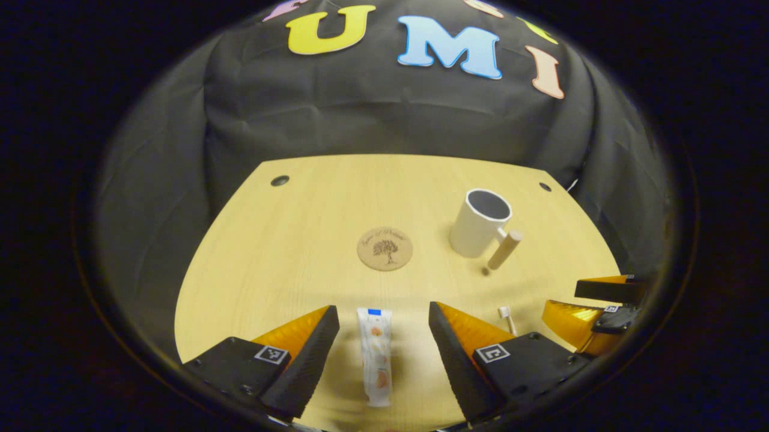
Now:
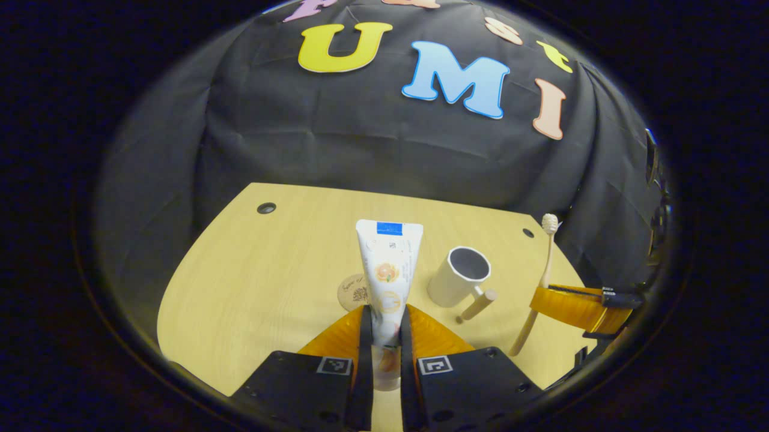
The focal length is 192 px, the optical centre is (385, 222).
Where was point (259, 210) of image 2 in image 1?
[273, 183]
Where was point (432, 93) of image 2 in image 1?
[428, 60]
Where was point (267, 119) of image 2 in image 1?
[268, 101]
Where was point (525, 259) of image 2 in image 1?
[545, 211]
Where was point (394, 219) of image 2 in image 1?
[408, 176]
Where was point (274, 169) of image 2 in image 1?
[282, 147]
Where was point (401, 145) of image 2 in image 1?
[405, 108]
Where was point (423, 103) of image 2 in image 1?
[421, 69]
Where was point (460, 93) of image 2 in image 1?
[455, 58]
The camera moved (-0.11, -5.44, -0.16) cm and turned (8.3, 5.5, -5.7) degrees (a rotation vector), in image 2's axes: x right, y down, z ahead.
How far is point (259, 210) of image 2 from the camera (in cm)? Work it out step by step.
Same point in image 1: (273, 183)
Lens distortion: too large to triangulate
Estimated depth ~ 49.4 cm
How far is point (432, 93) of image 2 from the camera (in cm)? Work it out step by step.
Same point in image 1: (428, 60)
Lens distortion: too large to triangulate
Estimated depth ~ 53.2 cm
